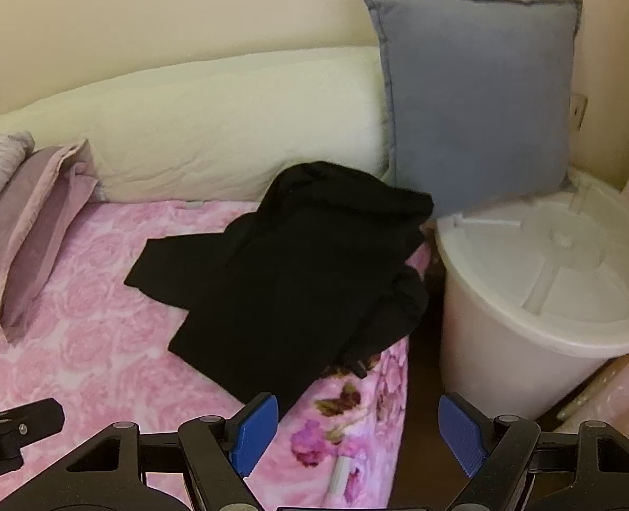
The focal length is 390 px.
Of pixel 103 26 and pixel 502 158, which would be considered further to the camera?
pixel 103 26

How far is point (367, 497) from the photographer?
49.4 cm

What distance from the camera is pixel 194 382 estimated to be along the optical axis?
0.542 meters

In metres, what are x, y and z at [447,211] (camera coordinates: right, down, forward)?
(0.229, -0.081, 0.657)

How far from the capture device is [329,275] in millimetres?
574

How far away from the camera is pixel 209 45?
782mm

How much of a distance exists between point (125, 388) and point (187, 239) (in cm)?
30.8

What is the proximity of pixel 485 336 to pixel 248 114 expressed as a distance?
0.585 meters

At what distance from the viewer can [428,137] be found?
0.606 m

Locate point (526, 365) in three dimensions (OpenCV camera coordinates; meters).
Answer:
(0.372, 0.187, 0.600)

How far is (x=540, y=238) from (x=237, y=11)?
767mm

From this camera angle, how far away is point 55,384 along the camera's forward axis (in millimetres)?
571

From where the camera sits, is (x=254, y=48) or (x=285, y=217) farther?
(x=254, y=48)

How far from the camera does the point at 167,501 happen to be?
0.054 metres

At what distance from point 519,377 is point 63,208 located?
3.512 ft

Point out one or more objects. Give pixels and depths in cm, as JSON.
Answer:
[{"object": "white lidded bin", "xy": [557, 287], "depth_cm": 55.4}, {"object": "blue cushion", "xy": [477, 96], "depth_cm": 56.5}]

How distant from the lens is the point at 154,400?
20.63 inches

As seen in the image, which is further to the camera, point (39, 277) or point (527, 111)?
point (39, 277)
